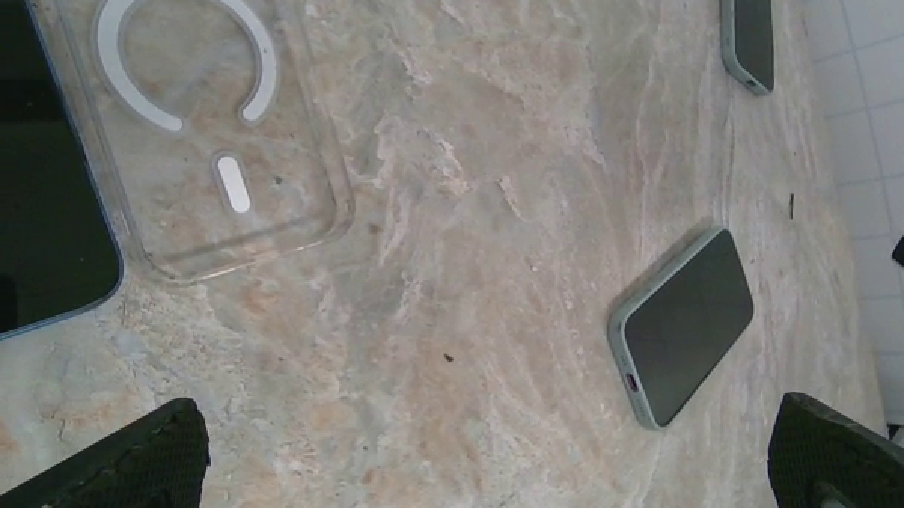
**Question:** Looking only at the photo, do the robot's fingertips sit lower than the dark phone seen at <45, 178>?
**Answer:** yes

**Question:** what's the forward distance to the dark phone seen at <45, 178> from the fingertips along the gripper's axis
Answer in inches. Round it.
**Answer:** 3 inches

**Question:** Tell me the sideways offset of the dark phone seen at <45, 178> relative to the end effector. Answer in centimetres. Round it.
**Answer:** 12 centimetres left

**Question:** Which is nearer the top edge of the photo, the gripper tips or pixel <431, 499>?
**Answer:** the gripper tips

